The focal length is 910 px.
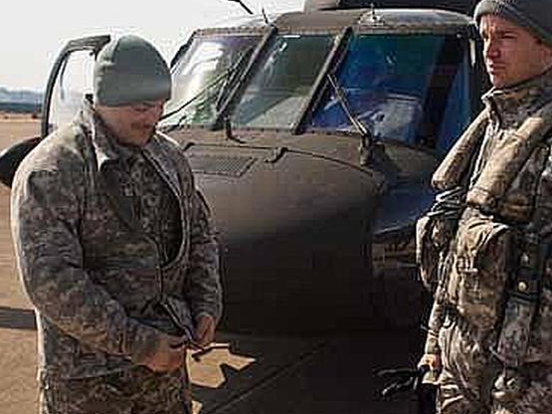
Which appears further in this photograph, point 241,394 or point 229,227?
point 241,394

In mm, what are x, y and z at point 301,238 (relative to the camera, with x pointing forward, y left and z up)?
(3893, -111, -134)

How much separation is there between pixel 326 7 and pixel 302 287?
2.67m

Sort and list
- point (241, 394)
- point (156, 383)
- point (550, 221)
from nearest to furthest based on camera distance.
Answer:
point (550, 221) < point (156, 383) < point (241, 394)

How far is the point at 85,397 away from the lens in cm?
263

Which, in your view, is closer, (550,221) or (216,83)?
(550,221)

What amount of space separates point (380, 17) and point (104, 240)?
3.13 meters

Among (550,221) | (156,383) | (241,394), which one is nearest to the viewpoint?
(550,221)

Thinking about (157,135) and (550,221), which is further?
(157,135)

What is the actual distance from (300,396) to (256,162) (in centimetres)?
140

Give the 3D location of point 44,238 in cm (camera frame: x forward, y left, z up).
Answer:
(248, 62, -8)

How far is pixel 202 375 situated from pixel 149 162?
2.91m

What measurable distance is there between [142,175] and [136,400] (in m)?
0.68

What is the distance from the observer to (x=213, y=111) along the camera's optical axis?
513cm

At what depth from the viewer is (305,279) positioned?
3.89 m

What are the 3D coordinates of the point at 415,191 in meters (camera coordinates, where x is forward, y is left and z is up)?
(4.25, -0.66, 0.07)

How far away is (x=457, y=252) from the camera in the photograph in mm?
2513

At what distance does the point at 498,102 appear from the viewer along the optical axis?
2.51 metres

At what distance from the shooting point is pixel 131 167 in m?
2.69

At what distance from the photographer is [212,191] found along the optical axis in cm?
417

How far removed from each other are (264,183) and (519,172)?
1951 mm

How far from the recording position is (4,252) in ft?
31.5

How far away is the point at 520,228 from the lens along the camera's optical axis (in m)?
2.37
